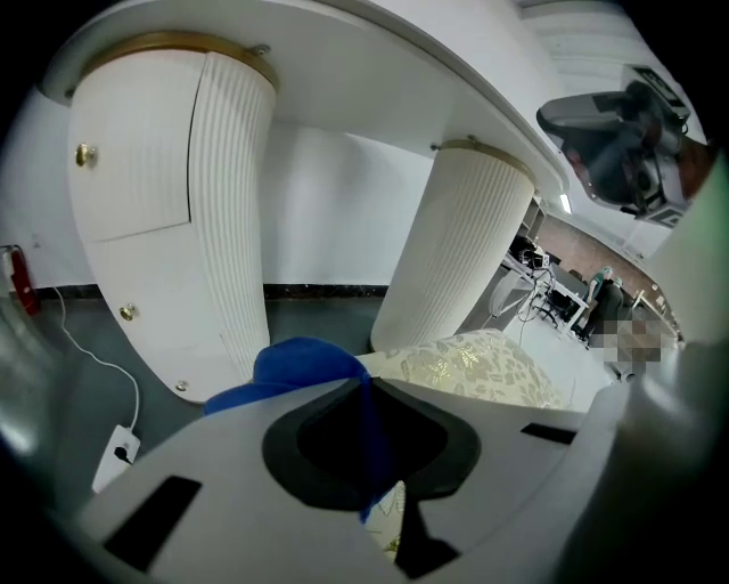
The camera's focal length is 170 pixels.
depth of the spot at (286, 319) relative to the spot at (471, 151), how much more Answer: 0.427 m
